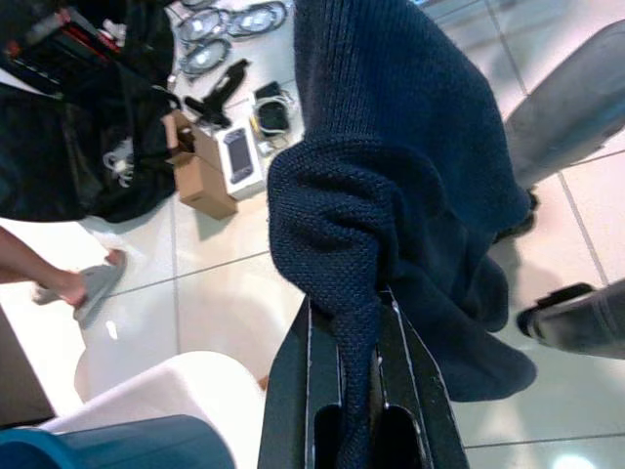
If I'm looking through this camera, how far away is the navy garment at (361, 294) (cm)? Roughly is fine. Roughly 8 cm from the viewpoint.
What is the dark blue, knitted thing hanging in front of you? A piece of knitted fabric
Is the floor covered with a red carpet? No, it's pale tile.
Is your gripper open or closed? Your gripper is closed on the dark fabric.
